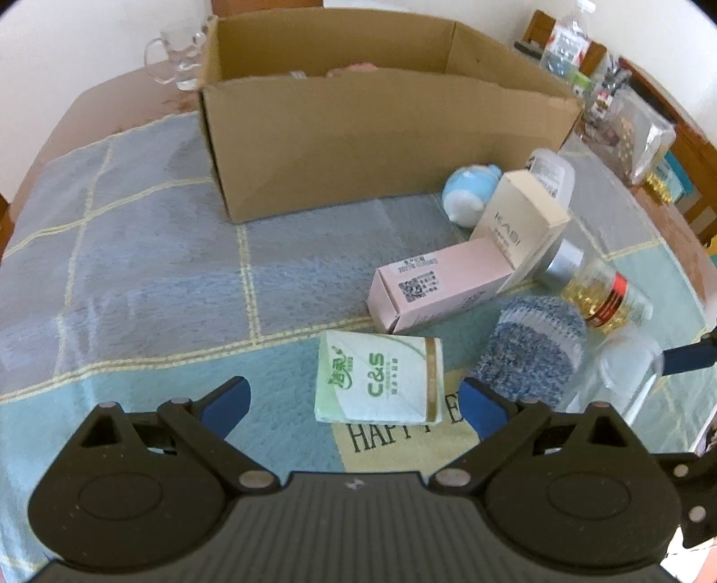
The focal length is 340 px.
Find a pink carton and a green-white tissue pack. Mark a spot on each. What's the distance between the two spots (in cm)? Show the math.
Pink carton: pixel (436, 289), depth ~ 16.2 cm
Green-white tissue pack: pixel (378, 383), depth ~ 15.4 cm
Gap across the image ~ 5.3 cm
Depth gap = 16.2 - 15.4 = 0.8 cm
Total distance = sqrt(gap across the image**2 + depth gap**2) = sqrt(5.3**2 + 0.8**2) = 5.4 cm
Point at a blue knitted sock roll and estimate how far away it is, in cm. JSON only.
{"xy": [533, 350], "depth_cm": 15.2}
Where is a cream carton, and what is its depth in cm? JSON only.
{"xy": [520, 224], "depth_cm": 16.1}
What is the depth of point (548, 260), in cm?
19.3
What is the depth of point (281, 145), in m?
0.17
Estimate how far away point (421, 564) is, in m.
0.04
